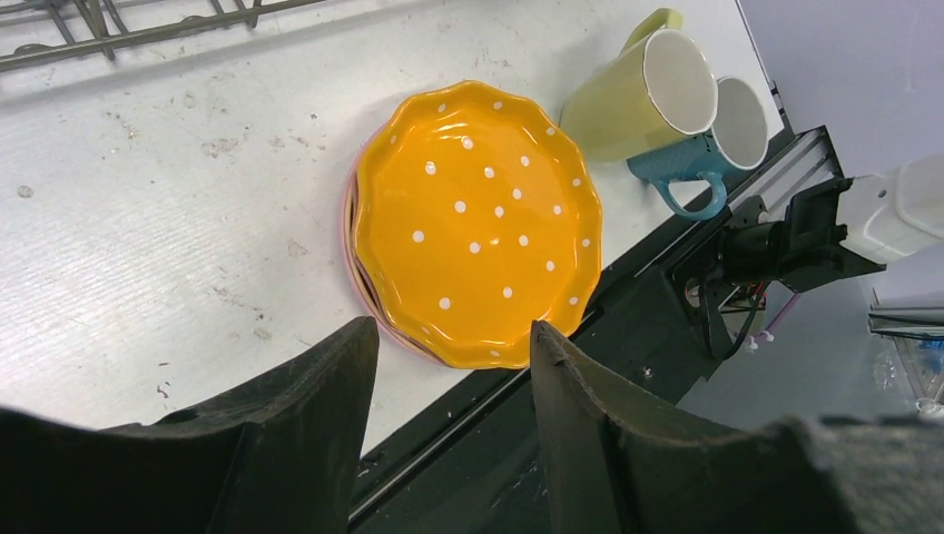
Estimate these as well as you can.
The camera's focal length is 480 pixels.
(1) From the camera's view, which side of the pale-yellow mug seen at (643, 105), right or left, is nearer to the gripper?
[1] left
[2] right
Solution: 1
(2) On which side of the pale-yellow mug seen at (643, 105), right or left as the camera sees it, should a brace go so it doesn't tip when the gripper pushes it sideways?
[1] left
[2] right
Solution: 2
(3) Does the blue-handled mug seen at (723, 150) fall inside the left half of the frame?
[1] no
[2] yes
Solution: 1
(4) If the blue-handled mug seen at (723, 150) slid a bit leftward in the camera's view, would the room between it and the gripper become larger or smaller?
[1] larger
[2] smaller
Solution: 2
